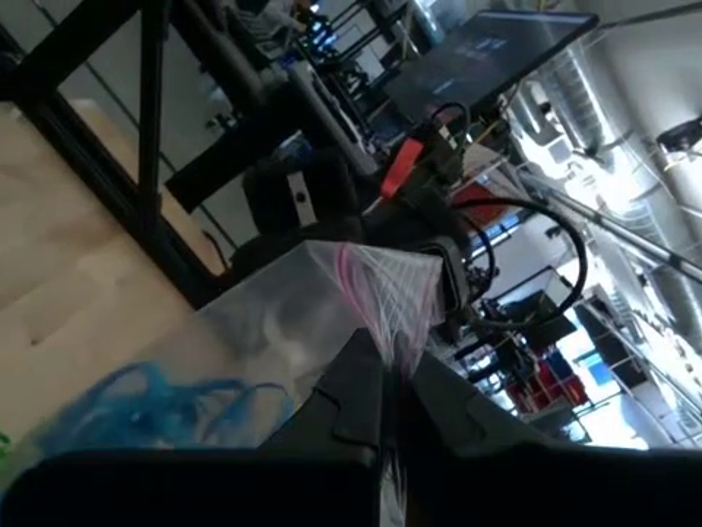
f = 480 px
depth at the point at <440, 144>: 20.8 inches.
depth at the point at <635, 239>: 186.8 inches.
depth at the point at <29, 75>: 21.9 inches.
